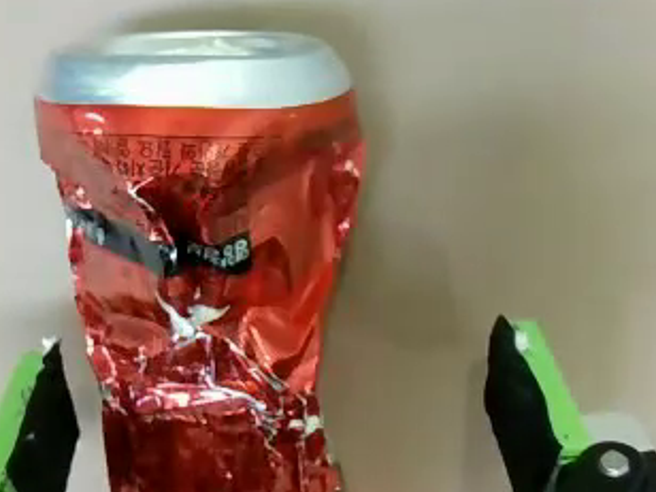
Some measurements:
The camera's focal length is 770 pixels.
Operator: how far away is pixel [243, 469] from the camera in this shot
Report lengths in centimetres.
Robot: 13.3 cm, roughly.
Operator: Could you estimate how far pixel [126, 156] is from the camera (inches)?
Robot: Pixel [126, 156] sits about 4.4 in away.
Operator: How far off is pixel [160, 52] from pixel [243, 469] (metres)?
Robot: Around 0.073 m, point to point.
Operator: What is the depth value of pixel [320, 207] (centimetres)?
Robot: Its depth is about 12.4 cm.
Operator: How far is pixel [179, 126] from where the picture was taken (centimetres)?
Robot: Pixel [179, 126] sits about 10.9 cm away.
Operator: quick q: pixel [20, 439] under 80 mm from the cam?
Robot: no
